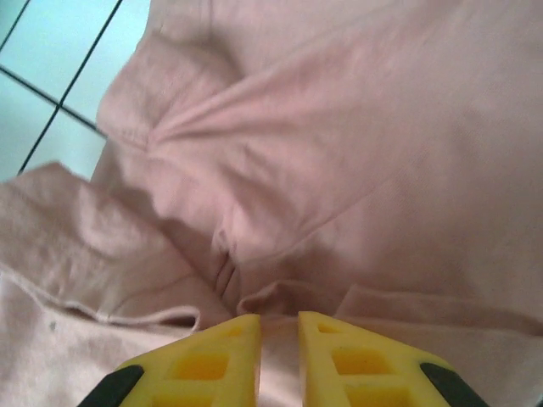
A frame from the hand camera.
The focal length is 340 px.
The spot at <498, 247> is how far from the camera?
116 millimeters
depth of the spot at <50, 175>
157 millimeters
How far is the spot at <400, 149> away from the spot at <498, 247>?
49 millimeters
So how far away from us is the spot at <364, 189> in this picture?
131 millimeters
